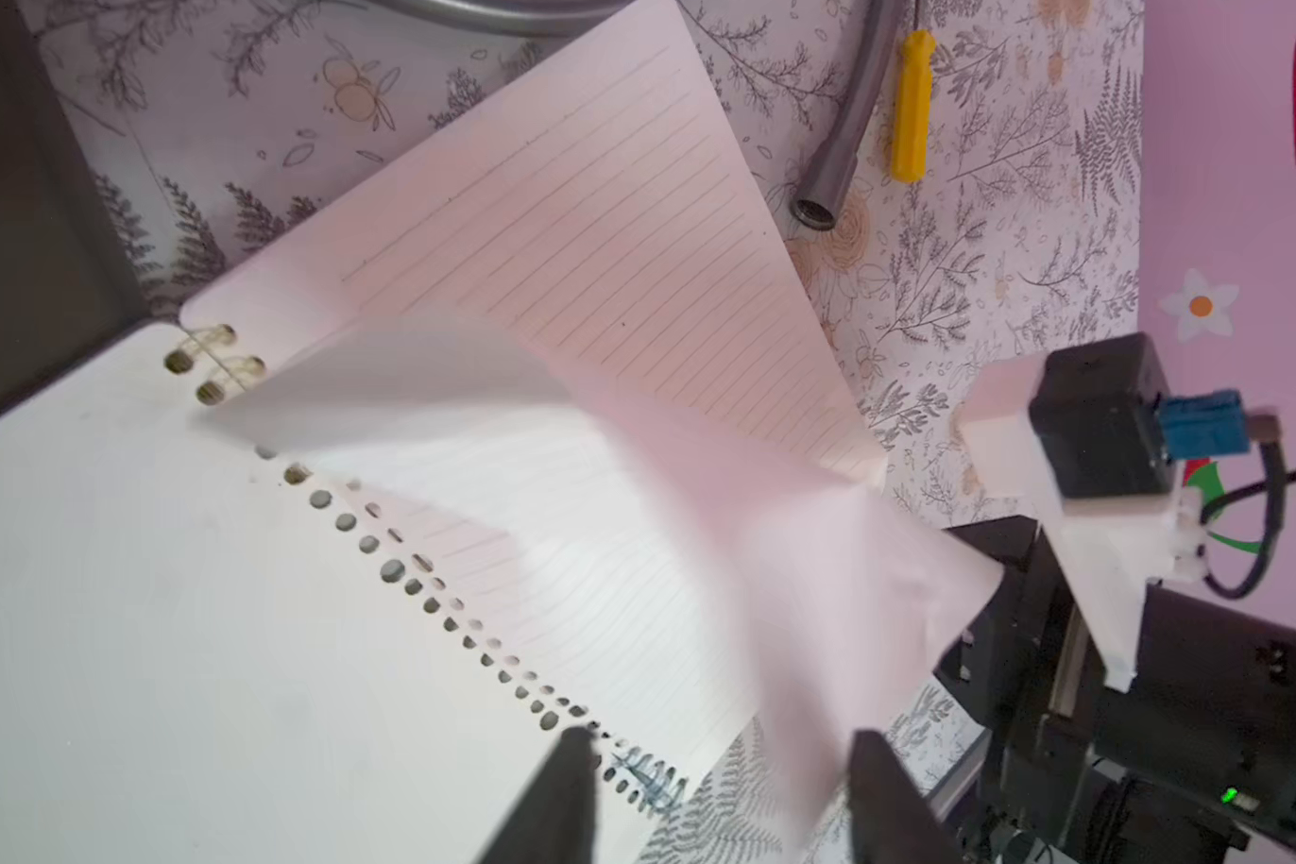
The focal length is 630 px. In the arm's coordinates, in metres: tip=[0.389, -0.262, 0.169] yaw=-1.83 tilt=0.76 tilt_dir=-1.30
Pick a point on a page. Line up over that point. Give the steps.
Page: pixel (573, 217)
Going straight down, the gripper lands at: (460, 519)
Error right in the image: about 0.044 m
Error up in the image: about 0.092 m
Image right, in the arm's axes = (cos(yaw), sin(yaw)) = (cos(-1.83), sin(-1.83)) = (-0.256, -0.967)
Image up, in the arm's axes = (-sin(yaw), cos(yaw)) = (0.967, -0.256)
Move = error right * image right + error up * image up = 0.044 * (-0.256, -0.967) + 0.092 * (0.967, -0.256) = (0.078, -0.066) m
Target = tip + move = (0.389, -0.262) + (0.078, -0.066) = (0.467, -0.328) m
Distance to move = sqrt(0.078^2 + (-0.066)^2) = 0.102 m
Lined up before the move (within 0.02 m)? 0.102 >= 0.02, so no
